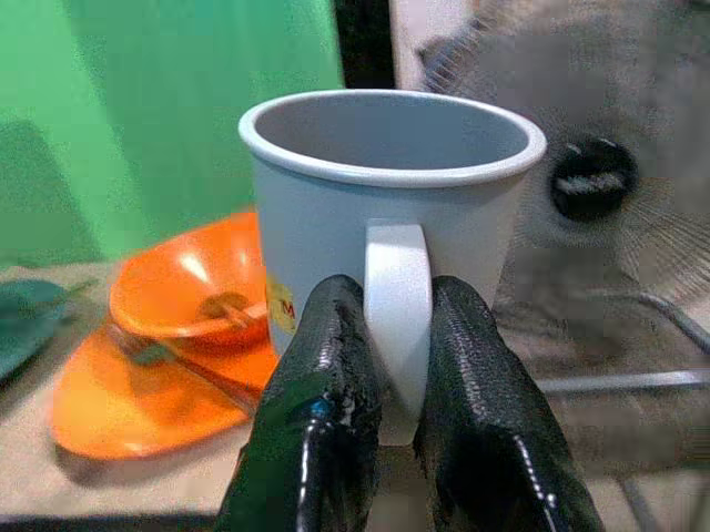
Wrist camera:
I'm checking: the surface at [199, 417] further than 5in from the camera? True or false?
True.
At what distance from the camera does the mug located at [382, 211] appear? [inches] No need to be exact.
Approximately 4in.
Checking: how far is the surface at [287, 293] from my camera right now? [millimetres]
Estimated at 123mm.
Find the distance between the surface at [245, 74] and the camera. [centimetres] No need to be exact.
I'd estimate 42cm.
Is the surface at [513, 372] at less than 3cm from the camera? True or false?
False.
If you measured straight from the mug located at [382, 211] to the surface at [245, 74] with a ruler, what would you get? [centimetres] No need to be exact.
About 38cm.
